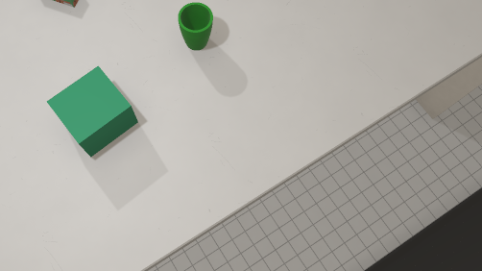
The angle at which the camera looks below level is 71 deg.
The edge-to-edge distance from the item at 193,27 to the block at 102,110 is 4.4 in.
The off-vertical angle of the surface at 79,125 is 90 deg.
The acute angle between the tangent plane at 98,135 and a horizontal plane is 89 deg.
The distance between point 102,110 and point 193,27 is 7.2 in.
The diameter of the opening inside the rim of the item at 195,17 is 1.5 in.
